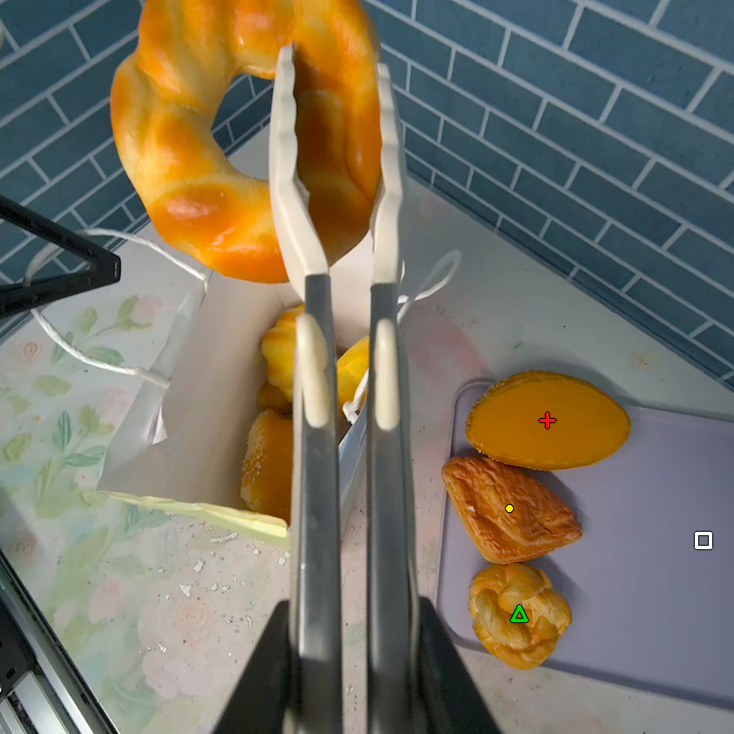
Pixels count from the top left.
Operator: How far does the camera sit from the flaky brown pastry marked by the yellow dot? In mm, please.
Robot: 410mm
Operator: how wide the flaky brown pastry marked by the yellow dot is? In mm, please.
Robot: 89mm
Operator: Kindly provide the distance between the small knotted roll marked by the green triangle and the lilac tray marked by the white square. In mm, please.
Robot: 228mm
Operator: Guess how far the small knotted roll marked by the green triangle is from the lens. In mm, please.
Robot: 391mm
